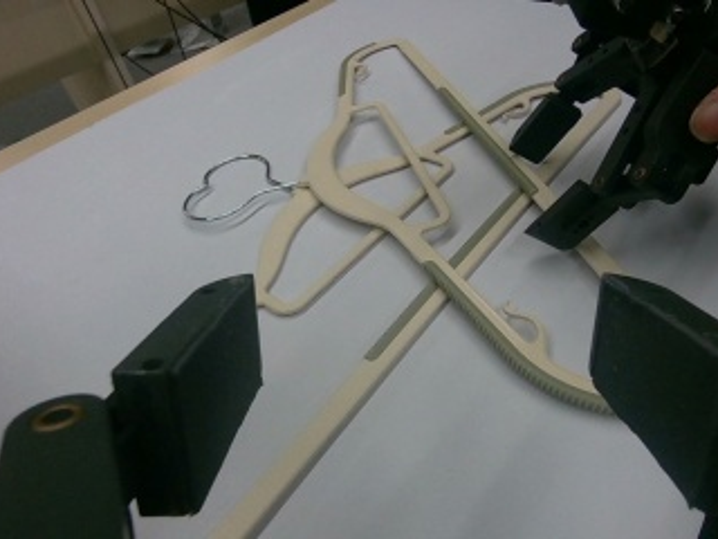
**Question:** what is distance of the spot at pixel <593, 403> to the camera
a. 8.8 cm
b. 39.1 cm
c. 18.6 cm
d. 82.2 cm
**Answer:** c.

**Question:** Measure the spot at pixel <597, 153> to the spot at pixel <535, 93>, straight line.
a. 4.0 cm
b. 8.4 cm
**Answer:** b.

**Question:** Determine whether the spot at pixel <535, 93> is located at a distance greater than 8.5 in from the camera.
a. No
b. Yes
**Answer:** b.

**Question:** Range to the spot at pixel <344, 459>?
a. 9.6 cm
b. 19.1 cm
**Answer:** b.

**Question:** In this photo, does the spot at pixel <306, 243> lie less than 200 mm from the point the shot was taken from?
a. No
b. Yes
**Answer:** a.

